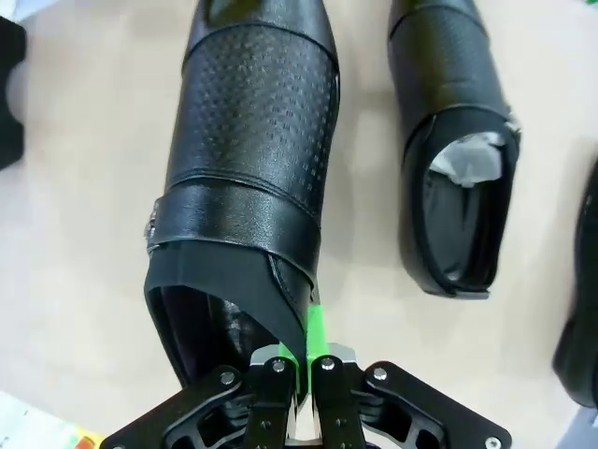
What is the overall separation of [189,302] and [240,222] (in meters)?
0.054

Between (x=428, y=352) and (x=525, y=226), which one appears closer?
(x=525, y=226)

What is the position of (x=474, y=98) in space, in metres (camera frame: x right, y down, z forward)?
(0.102, -0.077, 0.168)

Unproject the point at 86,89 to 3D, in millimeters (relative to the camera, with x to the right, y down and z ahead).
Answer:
(-211, -142, 270)

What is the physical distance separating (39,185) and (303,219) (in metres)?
0.343

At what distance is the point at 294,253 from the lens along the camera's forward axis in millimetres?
119

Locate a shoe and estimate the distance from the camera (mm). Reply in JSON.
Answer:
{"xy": [252, 160], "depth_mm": 117}

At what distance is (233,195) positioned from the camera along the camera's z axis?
0.113 metres

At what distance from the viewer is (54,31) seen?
0.255m

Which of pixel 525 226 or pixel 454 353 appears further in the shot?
pixel 454 353

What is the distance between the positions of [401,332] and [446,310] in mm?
48

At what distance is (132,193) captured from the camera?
0.291 metres

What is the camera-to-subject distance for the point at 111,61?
262mm

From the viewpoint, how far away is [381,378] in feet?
0.311

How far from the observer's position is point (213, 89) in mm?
123

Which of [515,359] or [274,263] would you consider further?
[515,359]

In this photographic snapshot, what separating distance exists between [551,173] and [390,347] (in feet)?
0.752

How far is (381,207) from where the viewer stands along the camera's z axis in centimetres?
27.5
